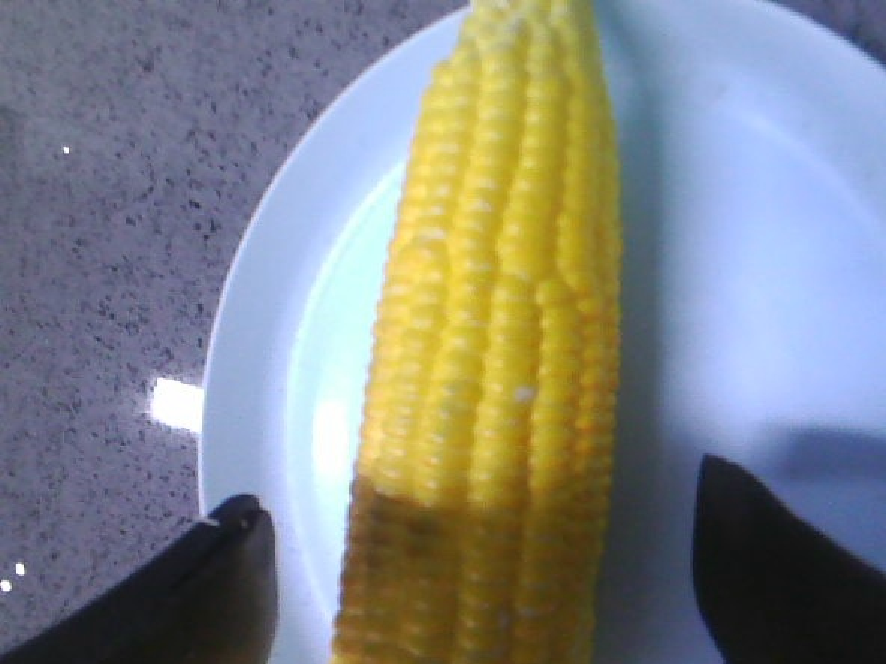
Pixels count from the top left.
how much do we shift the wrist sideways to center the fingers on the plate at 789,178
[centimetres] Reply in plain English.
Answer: To line the gripper up with the plate at 789,178, it needs to move 5.3 cm right.
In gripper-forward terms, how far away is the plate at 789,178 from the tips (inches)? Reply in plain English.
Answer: Projected onto the approach axis, the distance from the fingertips to the plate at 789,178 comes to 1.4 in.
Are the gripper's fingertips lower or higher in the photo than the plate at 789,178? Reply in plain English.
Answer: The gripper's fingertips are lower in the photo.
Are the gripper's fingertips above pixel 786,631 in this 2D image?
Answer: Yes.
